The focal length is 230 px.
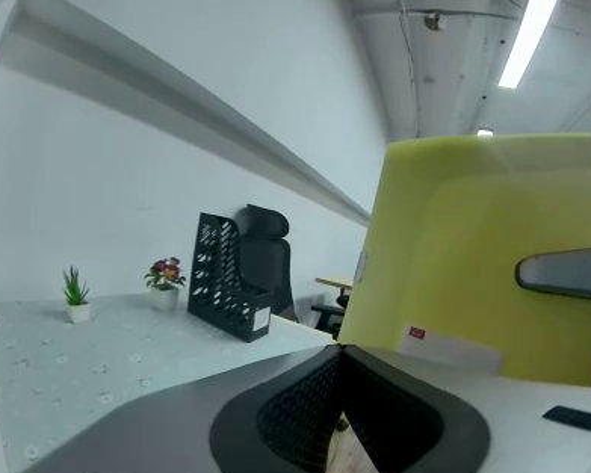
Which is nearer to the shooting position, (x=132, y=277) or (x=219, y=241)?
(x=219, y=241)

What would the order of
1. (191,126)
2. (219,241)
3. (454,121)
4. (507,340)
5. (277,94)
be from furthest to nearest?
(454,121) → (277,94) → (191,126) → (219,241) → (507,340)

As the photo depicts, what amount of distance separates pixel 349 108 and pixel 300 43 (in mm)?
900

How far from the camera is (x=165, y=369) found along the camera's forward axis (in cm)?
39.7

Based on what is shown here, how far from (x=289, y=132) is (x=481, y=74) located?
8.803 feet

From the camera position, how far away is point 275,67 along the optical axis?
37.73 inches

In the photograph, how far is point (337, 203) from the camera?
2.344m

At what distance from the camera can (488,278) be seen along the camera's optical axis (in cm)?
13.4

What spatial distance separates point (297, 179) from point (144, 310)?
4.104 ft

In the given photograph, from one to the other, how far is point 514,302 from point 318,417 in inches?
6.11

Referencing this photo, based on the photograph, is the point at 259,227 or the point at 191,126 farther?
the point at 259,227

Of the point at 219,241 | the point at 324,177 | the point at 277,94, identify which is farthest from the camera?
the point at 324,177

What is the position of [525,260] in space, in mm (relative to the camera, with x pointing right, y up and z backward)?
(163, -19, -113)

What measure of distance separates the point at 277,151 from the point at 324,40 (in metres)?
0.882

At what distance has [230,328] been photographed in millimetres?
605

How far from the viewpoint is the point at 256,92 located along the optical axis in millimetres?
904

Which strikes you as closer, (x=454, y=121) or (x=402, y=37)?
(x=402, y=37)

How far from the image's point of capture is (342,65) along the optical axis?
5.090 ft

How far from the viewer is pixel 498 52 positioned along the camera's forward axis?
1399mm

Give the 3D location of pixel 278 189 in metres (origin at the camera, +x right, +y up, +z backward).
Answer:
(-0.109, 0.296, -1.442)

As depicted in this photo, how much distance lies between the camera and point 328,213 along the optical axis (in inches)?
86.24

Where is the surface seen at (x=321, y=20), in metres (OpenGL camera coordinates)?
(0.103, 1.426, -1.157)

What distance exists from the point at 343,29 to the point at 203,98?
1.527 metres
